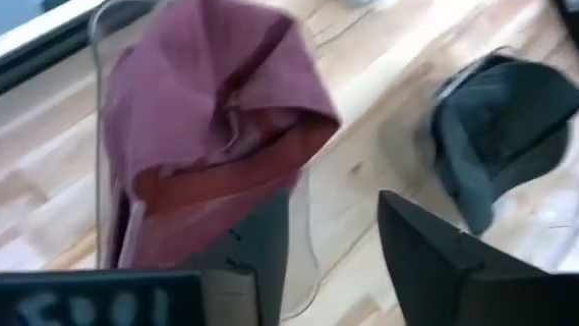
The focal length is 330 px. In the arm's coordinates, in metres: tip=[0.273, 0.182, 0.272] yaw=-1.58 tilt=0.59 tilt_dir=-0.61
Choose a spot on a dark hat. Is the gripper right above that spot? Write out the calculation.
Dark hat: at (510, 101)
Spot straight below the gripper: (243, 194)
Gap right in the image ≈ 0.296 m
Gap up in the image ≈ 0.102 m
Image right, in the arm's axes = (cos(yaw), sin(yaw)) = (cos(-1.58), sin(-1.58)) = (-0.009, -1.000)
Image up, in the arm's axes = (-sin(yaw), cos(yaw)) = (1.000, -0.009)
Move = gap right × image right + gap up × image up = 0.296 × (-0.009, -1.000) + 0.102 × (1.000, -0.009) = (0.099, -0.297) m
Goal = tip + move = (0.273, 0.182) + (0.099, -0.297) = (0.372, -0.115) m
Length of the move = √(0.099² + (-0.297)²) = 0.313 m
Lined up (within 0.02 m)? 0.313 ≥ 0.02, so no
